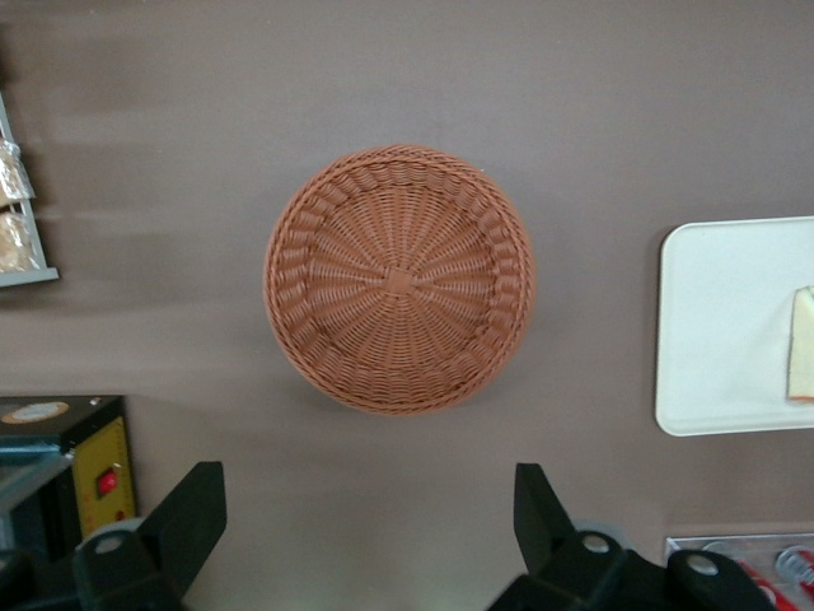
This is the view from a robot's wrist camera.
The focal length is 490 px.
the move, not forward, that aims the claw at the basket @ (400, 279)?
Right 0.2 centimetres, up 2.1 centimetres.
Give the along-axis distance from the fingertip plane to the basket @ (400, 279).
~41.8 centimetres.
